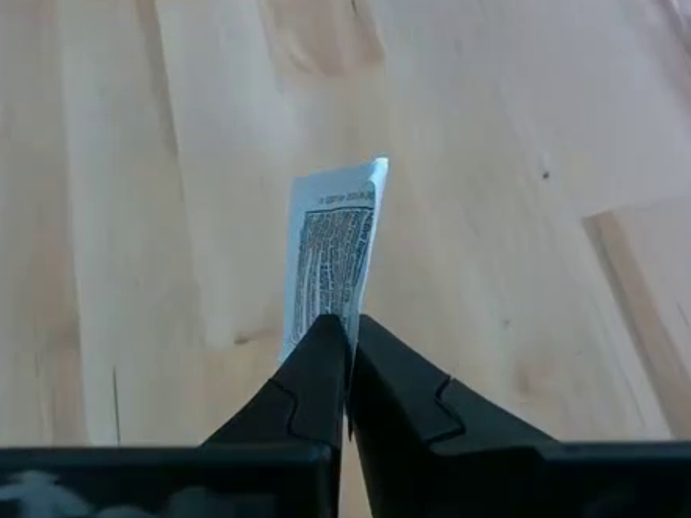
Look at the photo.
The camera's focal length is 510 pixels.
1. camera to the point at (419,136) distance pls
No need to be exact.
The depth of the point at (419,136) is 0.19 m.
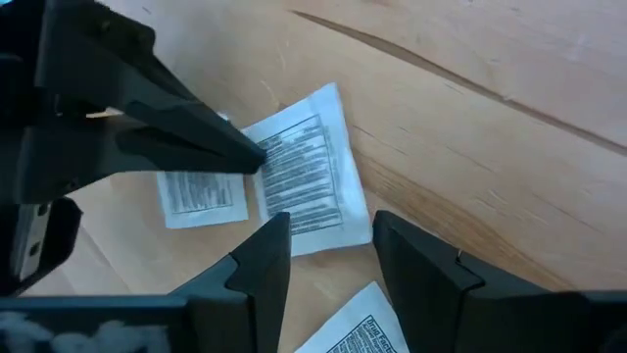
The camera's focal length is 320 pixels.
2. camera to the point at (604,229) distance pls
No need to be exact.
The depth of the point at (604,229) is 0.07 m.
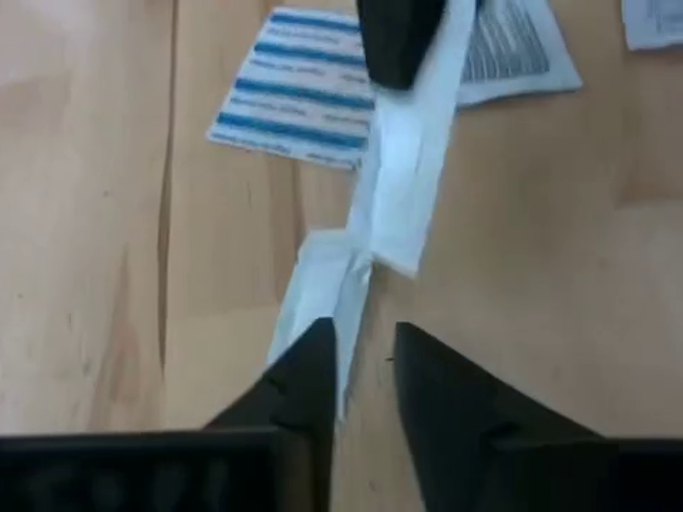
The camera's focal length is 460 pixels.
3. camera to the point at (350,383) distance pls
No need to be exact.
The depth of the point at (350,383) is 0.12 m.
